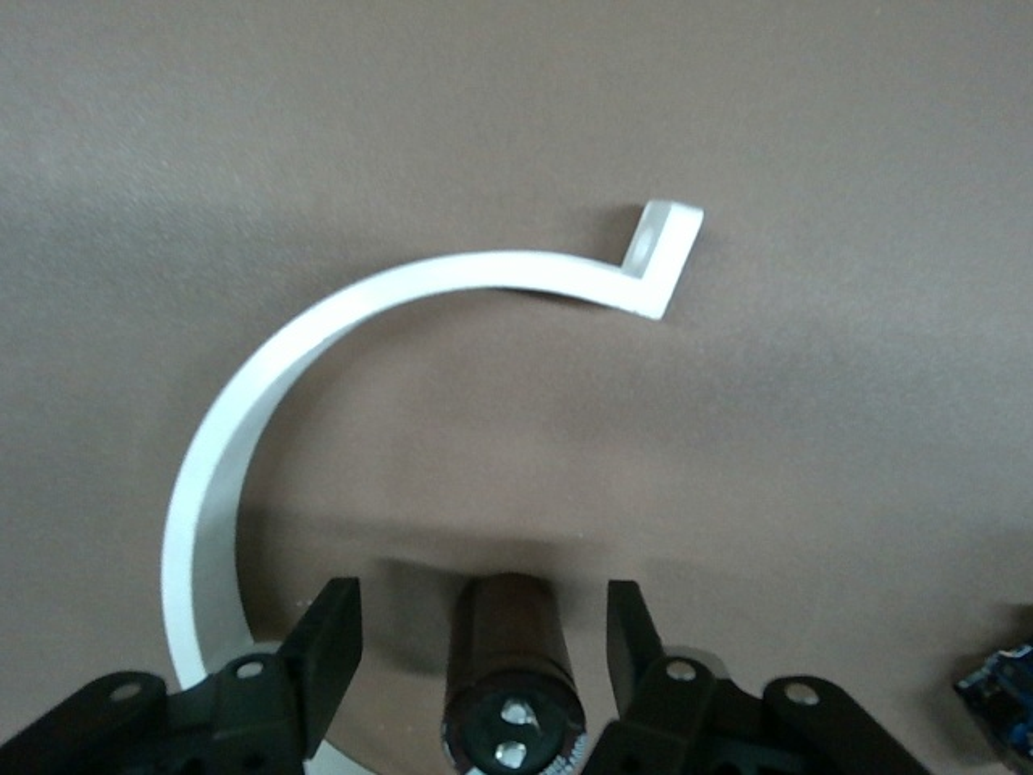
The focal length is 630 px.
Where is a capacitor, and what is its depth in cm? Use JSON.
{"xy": [514, 714], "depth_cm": 12.2}
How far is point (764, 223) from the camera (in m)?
0.156
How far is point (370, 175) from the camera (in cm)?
15.0
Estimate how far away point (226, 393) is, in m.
0.131
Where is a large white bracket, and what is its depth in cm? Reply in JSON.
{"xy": [205, 625], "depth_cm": 14.4}
